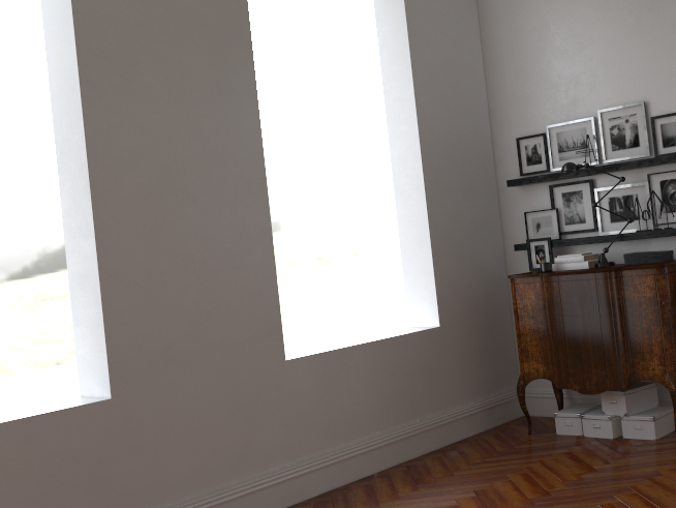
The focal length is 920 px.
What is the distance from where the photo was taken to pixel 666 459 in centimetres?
579

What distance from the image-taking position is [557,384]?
6.67 meters

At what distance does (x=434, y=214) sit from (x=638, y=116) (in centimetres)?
167

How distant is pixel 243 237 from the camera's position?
18.2 feet

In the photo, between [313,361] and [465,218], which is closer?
[313,361]

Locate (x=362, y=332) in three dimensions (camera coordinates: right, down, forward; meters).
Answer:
(0.58, 1.87, 21.94)

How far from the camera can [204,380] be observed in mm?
5251

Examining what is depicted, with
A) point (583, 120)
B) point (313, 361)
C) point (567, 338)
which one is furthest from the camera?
point (583, 120)

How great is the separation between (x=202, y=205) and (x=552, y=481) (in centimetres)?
267

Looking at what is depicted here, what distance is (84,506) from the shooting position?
4.63 m

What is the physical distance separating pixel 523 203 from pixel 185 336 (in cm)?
347

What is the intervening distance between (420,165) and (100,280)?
2.97m

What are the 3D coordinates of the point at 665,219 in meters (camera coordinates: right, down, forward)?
(2.40, -0.25, 6.72)

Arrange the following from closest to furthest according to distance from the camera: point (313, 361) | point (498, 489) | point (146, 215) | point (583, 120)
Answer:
point (146, 215), point (498, 489), point (313, 361), point (583, 120)

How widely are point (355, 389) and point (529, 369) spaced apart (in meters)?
1.49

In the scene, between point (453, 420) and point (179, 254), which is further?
point (453, 420)

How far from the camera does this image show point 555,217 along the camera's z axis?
7.28 meters

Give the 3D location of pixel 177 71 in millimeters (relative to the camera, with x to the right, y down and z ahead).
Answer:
(-930, -1053, 5277)

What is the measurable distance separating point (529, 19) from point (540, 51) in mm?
282

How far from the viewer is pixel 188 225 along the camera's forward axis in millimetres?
5252

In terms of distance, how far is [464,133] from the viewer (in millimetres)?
7398

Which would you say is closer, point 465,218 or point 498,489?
point 498,489

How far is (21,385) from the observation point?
59.8 feet
